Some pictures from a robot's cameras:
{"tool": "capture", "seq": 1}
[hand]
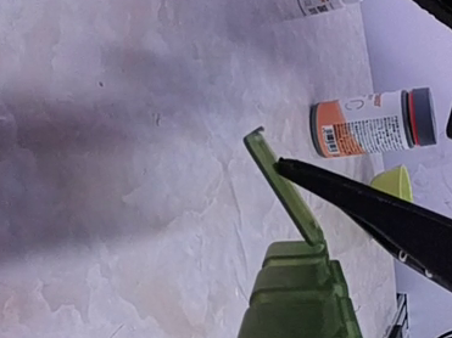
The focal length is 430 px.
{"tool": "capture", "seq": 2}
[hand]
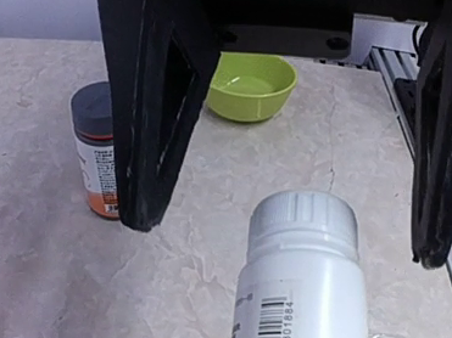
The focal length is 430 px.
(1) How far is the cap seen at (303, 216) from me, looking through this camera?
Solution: 98 mm
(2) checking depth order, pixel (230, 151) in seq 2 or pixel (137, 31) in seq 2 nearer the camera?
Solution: pixel (137, 31) in seq 2
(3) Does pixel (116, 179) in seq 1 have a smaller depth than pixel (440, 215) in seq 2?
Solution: nope
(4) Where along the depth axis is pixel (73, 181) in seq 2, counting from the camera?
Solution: 399 mm
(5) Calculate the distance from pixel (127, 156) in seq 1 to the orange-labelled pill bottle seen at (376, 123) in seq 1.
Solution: 238 mm
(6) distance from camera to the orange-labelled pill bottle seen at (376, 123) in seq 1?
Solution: 346 mm
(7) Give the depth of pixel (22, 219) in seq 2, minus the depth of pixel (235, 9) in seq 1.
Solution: 81 mm
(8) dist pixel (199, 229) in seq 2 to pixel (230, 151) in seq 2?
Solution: 111 mm
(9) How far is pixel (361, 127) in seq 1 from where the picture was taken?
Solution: 353 mm
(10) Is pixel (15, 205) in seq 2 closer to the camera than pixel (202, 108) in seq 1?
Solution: nope
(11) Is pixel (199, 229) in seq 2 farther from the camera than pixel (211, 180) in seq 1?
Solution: yep
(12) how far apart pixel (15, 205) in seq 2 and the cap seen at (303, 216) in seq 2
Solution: 350 mm
